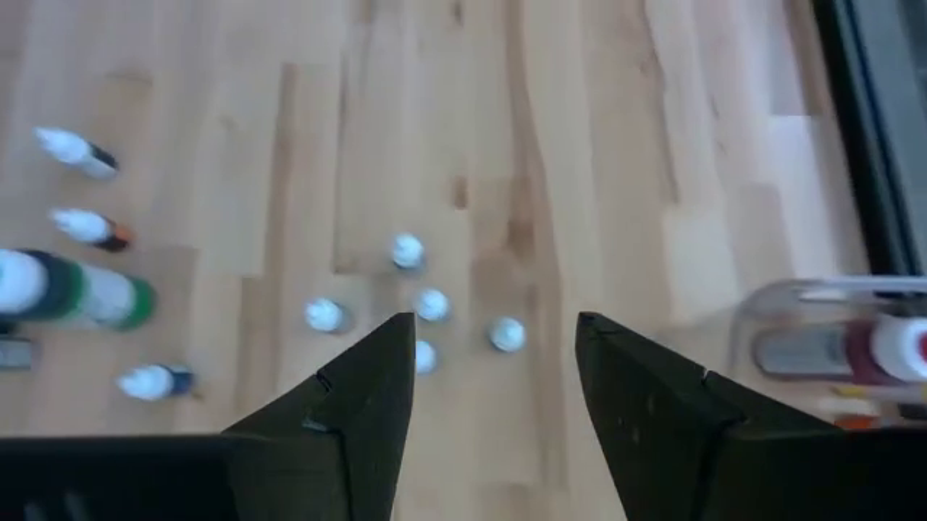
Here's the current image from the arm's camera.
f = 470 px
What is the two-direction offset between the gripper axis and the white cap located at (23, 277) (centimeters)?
left: 20.2, then down: 2.4
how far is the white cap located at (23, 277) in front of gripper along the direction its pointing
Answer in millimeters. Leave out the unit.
93
